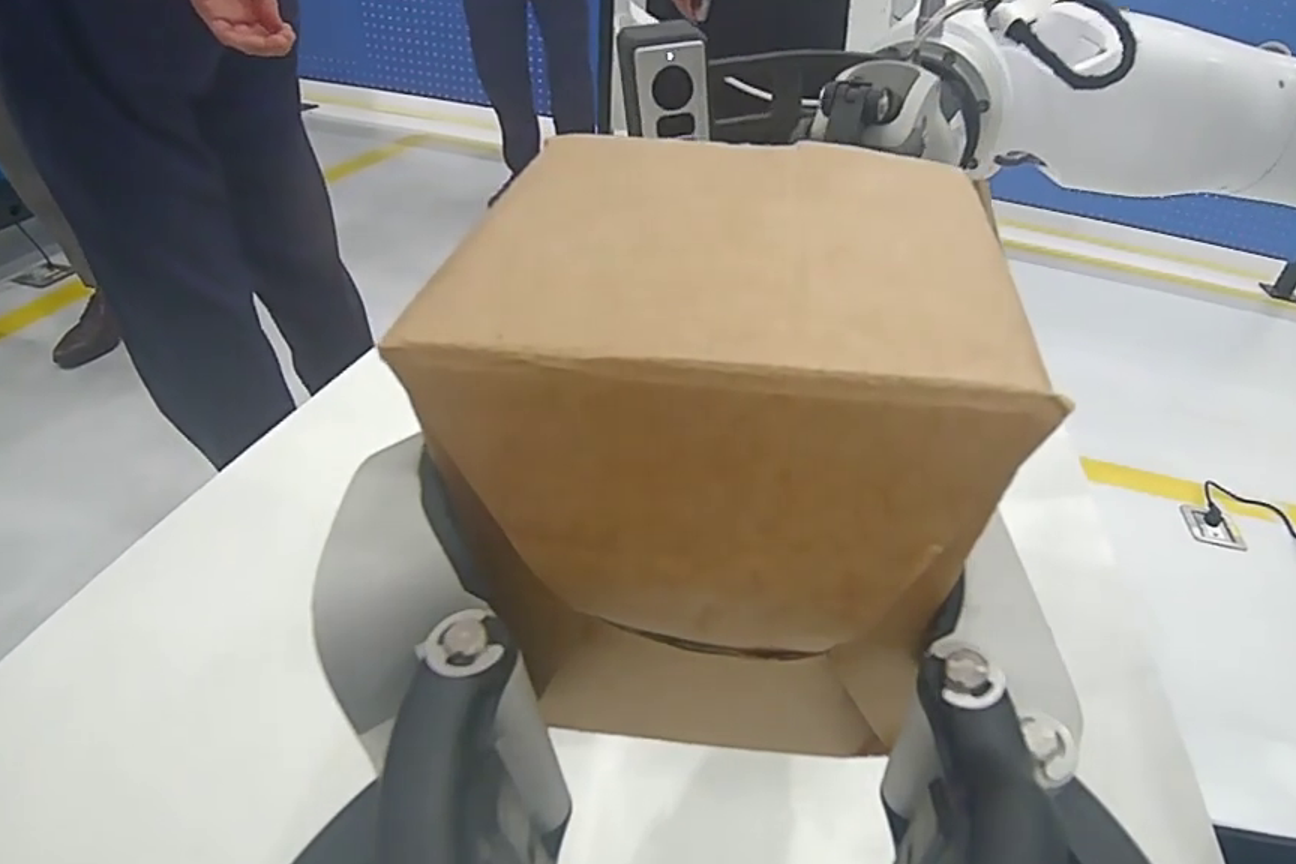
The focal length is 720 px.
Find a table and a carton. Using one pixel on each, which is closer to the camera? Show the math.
Table: at (74, 831), depth ≈ 26.6 cm
Carton: at (720, 410), depth ≈ 7.5 cm
Depths: 7.5 < 26.6
Closer to the camera: carton
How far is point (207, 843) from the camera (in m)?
0.27
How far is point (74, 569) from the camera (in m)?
1.09
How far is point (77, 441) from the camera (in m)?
1.32
